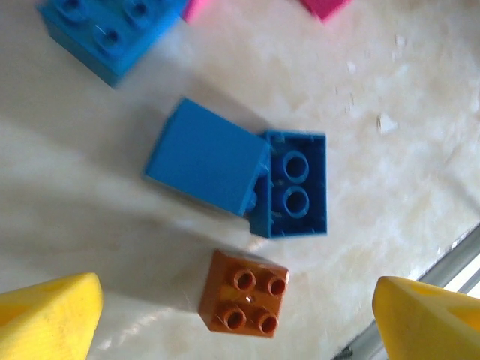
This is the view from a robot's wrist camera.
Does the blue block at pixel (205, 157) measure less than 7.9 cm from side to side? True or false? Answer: true
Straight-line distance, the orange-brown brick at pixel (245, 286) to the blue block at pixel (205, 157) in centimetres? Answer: roughly 5.7 cm
